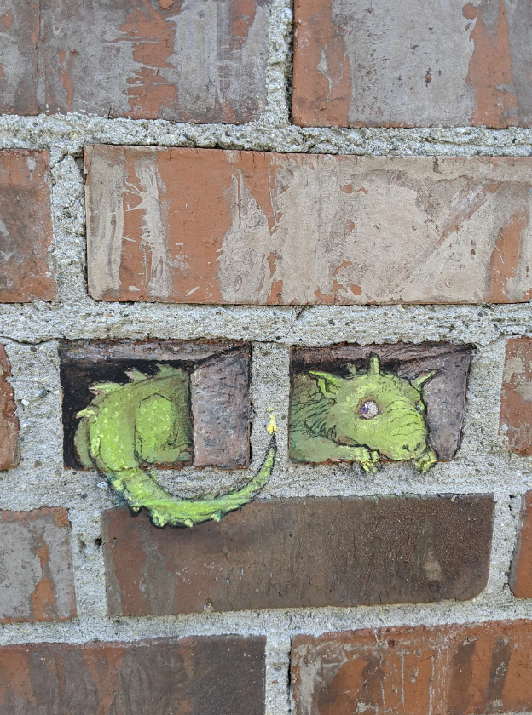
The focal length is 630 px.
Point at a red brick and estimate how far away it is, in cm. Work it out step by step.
Location: (300, 557)
Endpoints: (106, 570), (488, 543)
Apparent span = √((488 - 106)² + (570 - 543)²) = 383 px
Real span ≈ 19.4 cm
Distance from the camera = focal length · real span / apparent span = 630 · 19.4 / 383 = 31.9 cm
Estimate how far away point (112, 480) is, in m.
0.305
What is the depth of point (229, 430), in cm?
30.3
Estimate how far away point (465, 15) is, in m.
0.277
